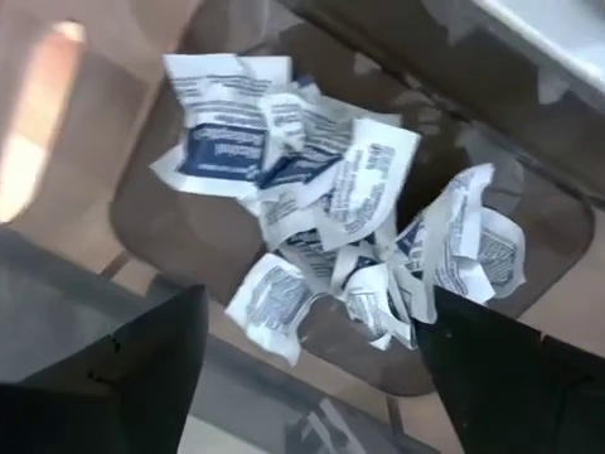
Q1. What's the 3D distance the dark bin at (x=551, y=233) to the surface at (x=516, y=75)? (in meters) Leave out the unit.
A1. 0.064

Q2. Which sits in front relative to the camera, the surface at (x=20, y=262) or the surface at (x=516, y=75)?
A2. surface at (x=516, y=75)

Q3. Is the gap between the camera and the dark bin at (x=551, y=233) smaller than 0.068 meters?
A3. nope

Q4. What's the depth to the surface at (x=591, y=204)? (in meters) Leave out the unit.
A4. 0.163

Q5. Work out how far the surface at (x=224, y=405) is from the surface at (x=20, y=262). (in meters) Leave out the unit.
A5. 0.123

